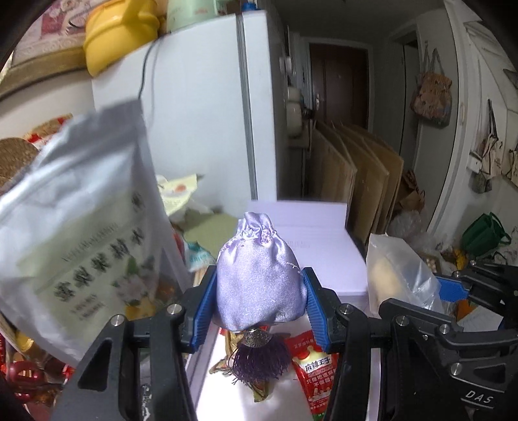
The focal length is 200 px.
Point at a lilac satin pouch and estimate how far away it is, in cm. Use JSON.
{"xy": [261, 288], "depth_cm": 9.3}
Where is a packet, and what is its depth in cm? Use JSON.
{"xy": [315, 367], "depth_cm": 18.0}
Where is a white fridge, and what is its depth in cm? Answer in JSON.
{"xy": [214, 97], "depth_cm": 32.1}
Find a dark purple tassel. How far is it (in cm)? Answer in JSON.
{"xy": [261, 357], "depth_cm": 9.8}
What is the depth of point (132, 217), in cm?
13.9
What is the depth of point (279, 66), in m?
0.42
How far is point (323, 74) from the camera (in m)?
2.31
